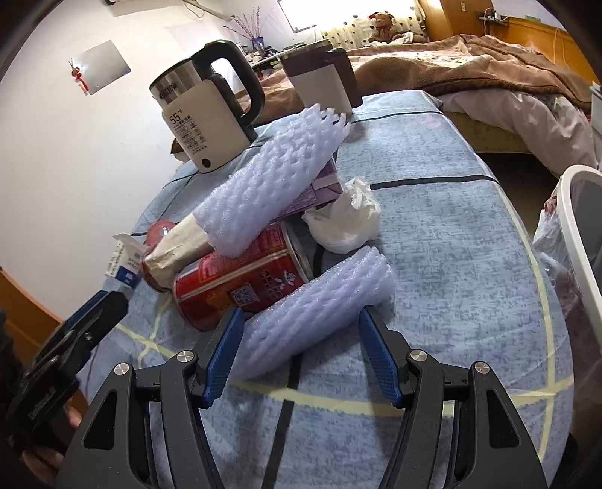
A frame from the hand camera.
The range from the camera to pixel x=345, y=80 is 23.9 cm.
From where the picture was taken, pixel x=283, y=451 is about 9.1 cm away.
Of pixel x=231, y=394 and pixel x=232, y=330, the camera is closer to pixel x=232, y=330.
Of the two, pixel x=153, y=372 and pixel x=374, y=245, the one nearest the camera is pixel x=153, y=372.
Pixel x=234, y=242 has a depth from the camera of 11.7 cm.
